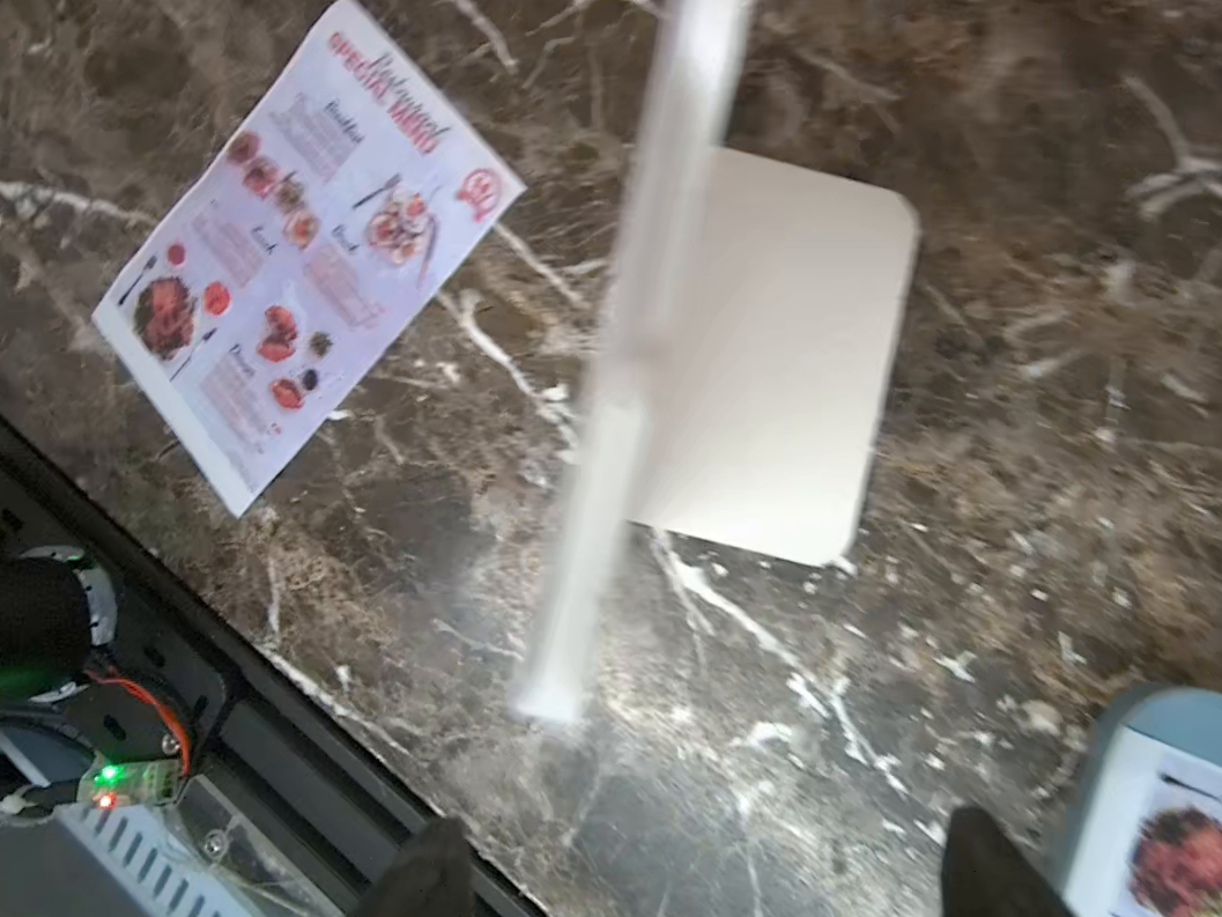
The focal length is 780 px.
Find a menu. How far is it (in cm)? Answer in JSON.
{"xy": [352, 193], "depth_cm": 38.1}
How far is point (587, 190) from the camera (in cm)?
35.6
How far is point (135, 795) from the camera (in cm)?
36.0
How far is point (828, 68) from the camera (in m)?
0.34
